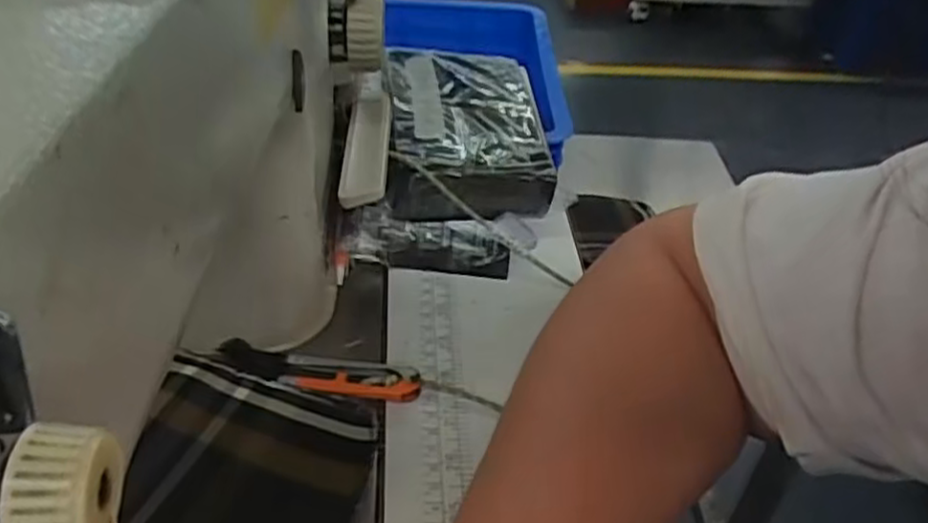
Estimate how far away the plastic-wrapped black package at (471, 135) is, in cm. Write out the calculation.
Edge pixels: (462, 54), (462, 220)
Physical size ≈ 10.5 cm
Size in the image = 220 - 54 = 166 px
Focal length ≈ 750 px
Distance = focal length * physical size / size in the image = 750 * 10.5 / 166 = 47.4 cm
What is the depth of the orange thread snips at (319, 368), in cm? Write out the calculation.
Edge pixels: (218, 352), (421, 387)
Physical size ≈ 10.1 cm
Size in the image = sqrt((421 - 218)^2 + (387 - 352)^2) = 206 px
Distance = focal length * physical size / size in the image = 750 * 10.1 / 206 = 36.8 cm
